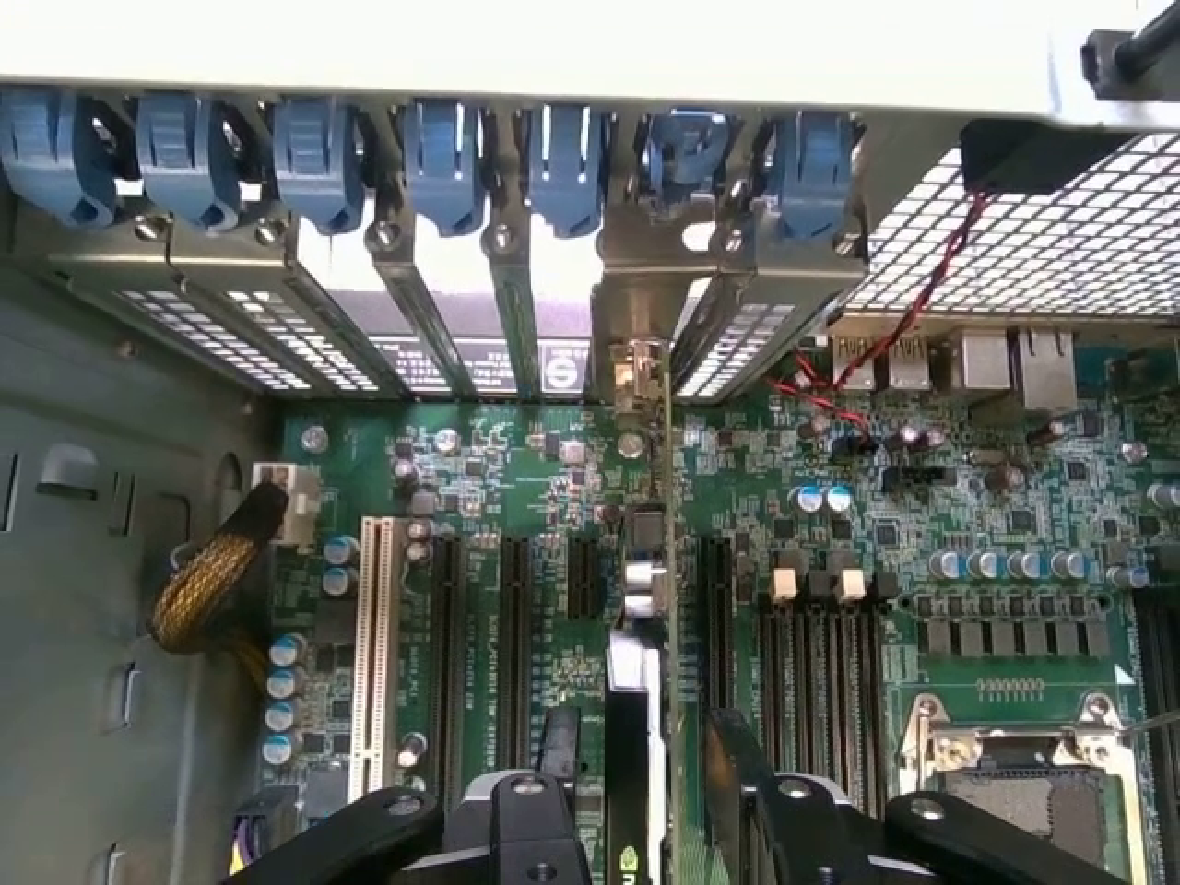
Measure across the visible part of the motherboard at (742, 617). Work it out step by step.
Real size ≈ 27.5 cm
Edge pixels: (273, 617), (1136, 617)
Apparent size = 1136 − 273 = 863 px
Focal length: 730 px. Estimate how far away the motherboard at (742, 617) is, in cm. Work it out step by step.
Depth = focal length × real size / apparent size = 730 × 27.5 / 863 = 23.3 cm
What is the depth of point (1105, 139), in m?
0.097
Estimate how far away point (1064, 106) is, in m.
0.091
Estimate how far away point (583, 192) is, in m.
0.116
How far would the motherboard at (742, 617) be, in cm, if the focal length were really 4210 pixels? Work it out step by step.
Depth = focal length × real size / apparent size = 4210 × 27.5 / 863 = 134.2 cm
